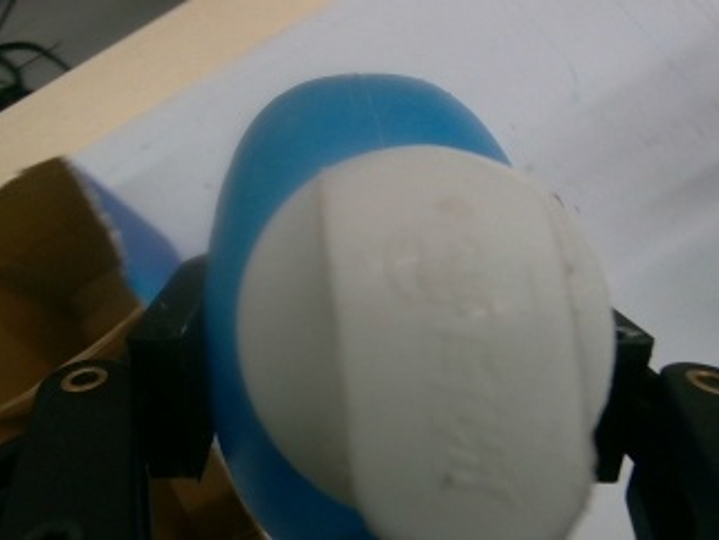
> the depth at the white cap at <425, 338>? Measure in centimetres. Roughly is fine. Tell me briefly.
The camera is separated from the white cap at <425, 338> by 6 cm.
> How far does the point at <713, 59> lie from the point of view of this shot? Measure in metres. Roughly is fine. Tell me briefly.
Relative to the camera, the point at <713, 59> sits at a depth of 0.44 m.
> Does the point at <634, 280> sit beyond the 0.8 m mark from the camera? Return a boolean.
false
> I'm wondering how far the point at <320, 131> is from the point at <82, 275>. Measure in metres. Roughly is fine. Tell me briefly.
The distance of the point at <82, 275> from the point at <320, 131> is about 0.35 m.
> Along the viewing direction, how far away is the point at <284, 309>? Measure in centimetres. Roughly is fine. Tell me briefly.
The point at <284, 309> has a depth from the camera of 6 cm.
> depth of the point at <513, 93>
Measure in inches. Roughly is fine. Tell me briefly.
The range from the camera to the point at <513, 93> is 17 in.
